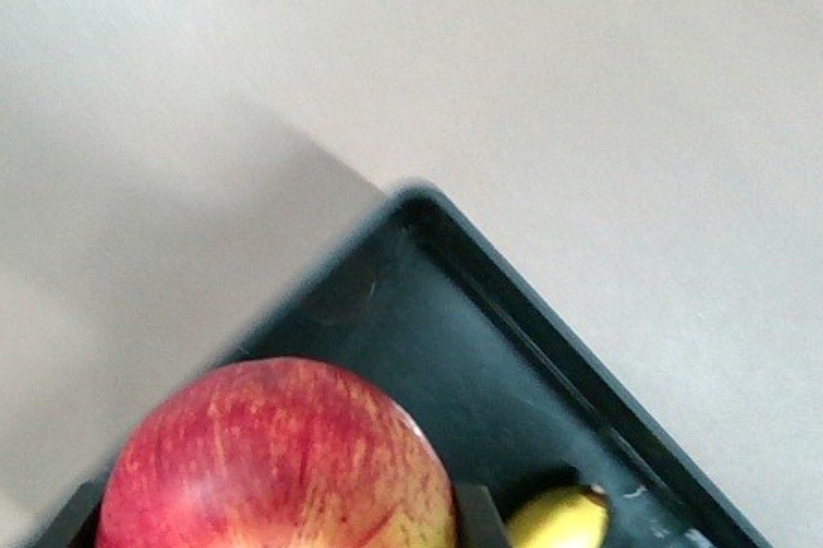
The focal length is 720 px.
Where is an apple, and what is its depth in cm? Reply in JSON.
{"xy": [274, 532], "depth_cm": 12.1}
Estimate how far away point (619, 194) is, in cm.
35.9
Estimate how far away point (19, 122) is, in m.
0.362
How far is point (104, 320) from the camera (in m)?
0.372
